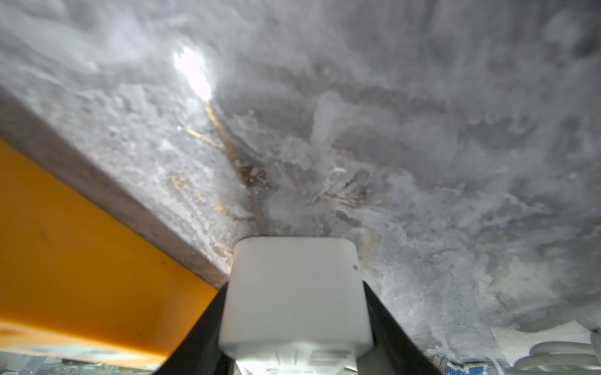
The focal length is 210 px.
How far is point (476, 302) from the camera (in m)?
0.126
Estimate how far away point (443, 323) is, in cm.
15.7
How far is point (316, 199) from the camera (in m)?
0.064
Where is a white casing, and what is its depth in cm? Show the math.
Pixel: (307, 292)
Endpoints: (224, 305), (366, 305)
Apparent size = 366 − 224 = 142 px
Real size ≈ 4.6 cm
Depth = focal length × real size ÷ apparent size = 210 × 4.6 ÷ 142 = 6.8 cm
